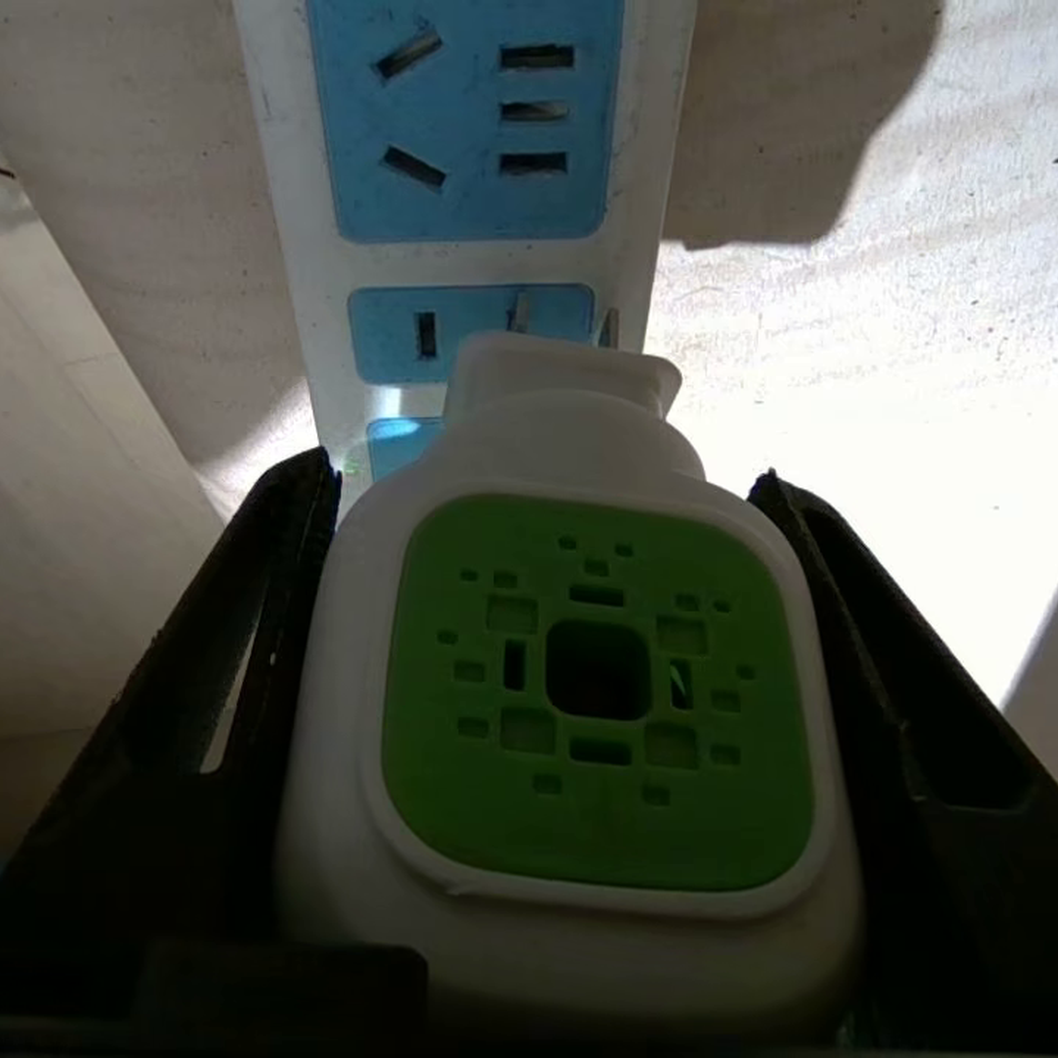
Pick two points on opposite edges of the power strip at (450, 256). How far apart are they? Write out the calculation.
Real size ~ 5.4 cm
Edge pixels: (284, 256), (656, 256)
Size in pixels = 656 - 284 = 372 px
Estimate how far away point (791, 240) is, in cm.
16.8
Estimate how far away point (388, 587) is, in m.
0.09
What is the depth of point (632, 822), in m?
0.08
